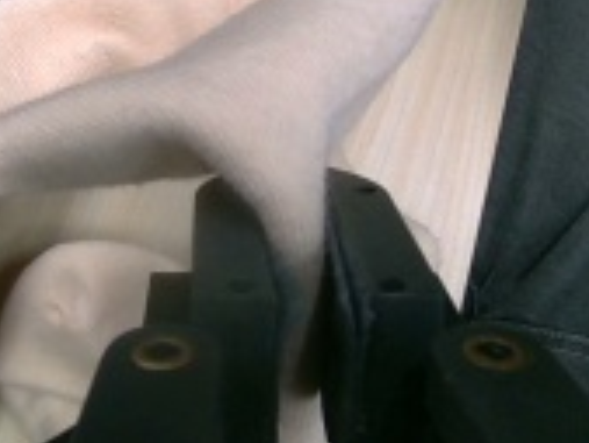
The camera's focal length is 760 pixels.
Check whether the distance from the camera to the surface at <33, 287> exceeds 18 cm. (Y/N)

Y.

Tell me: the surface at <566, 374> or the surface at <566, 266>, which is nearer the camera? Answer in a sentence.

That would be the surface at <566, 374>.

The surface at <406, 259> is how far from the camera (cm)? Tell me briefly.

Maybe 8.7 cm.

The surface at <406, 259> to the surface at <528, 361>, how far (cm)? Tell me briefly.

Looks like 1.9 cm.

From the camera's point of view, is the surface at <78, 322> more than 30 cm away? (Y/N)

N.

Estimate how far from the lens the surface at <406, 99> is. In cm, please. Answer in a sentence.

It's 30.1 cm away.

Distance, the surface at <566, 266> to the surface at <406, 99> (cm)? Tell me briefly.

About 16.4 cm apart.

How far does the surface at <528, 361> lie from the point of view of this shot (cm)? Answer in a sentence.

It's about 7.2 cm away.

